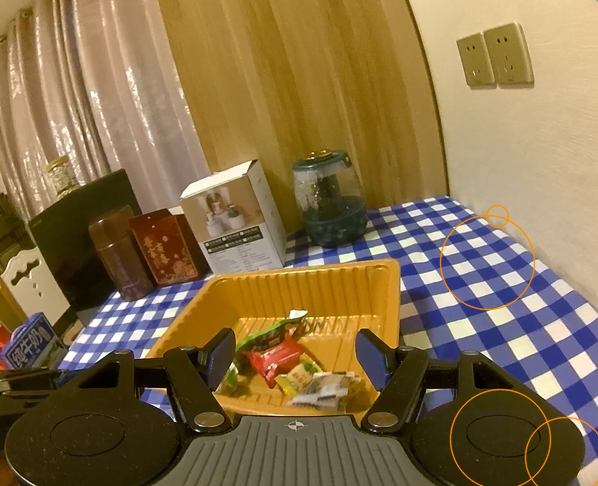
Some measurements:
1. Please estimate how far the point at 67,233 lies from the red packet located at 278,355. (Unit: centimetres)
84.5 centimetres
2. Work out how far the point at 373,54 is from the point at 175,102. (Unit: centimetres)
115.6 centimetres
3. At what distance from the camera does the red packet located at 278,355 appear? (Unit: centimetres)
29.5 centimetres
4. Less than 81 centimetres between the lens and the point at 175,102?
no
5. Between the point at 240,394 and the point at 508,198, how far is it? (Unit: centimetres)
48.9 centimetres
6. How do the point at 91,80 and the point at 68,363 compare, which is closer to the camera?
the point at 68,363
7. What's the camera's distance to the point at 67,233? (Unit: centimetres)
72.3 centimetres
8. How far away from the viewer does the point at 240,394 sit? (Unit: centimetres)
28.7 centimetres
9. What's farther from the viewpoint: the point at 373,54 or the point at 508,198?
the point at 373,54
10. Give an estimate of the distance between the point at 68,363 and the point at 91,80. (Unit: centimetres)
153.0 centimetres
